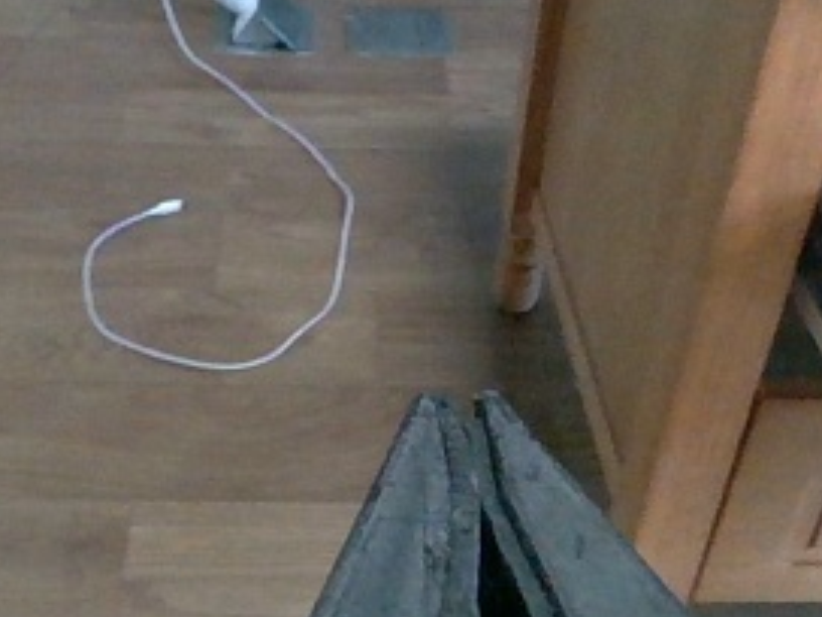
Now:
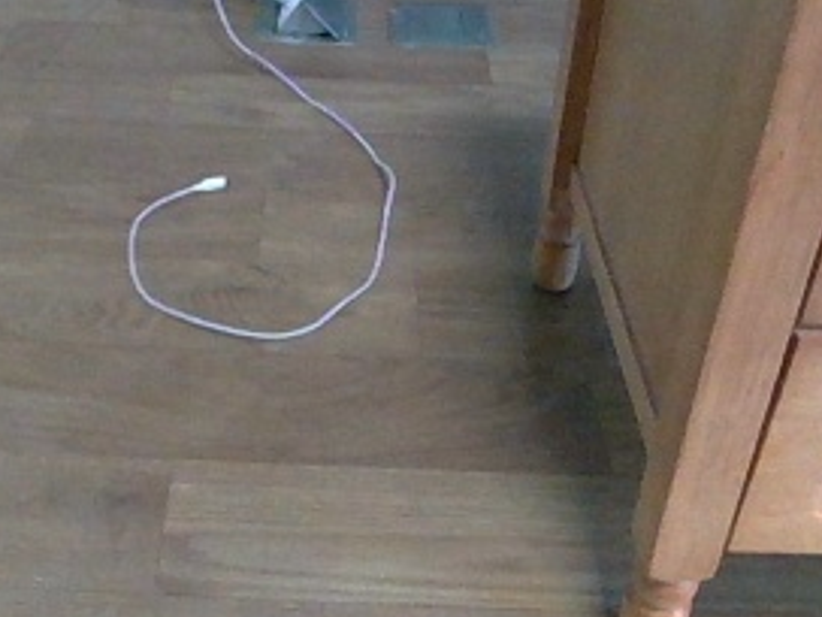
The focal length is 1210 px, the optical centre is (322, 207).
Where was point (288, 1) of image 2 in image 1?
[243, 12]
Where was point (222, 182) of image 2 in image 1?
[178, 205]
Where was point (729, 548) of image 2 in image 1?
[695, 598]
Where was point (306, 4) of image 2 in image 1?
[261, 15]
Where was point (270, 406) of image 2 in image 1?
[231, 442]
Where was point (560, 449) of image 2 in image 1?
hidden
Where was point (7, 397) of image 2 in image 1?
out of view
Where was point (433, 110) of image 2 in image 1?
[391, 124]
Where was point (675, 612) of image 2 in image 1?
out of view
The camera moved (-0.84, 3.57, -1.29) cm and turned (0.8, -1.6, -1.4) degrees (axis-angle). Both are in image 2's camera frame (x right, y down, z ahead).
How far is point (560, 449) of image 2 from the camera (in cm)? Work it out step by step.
In image 1: hidden, so can't triangulate
Depth by eye ≈ 85.7 cm
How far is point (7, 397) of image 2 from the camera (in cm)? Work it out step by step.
In image 1: out of view, so can't triangulate
Depth by eye ≈ 89.3 cm
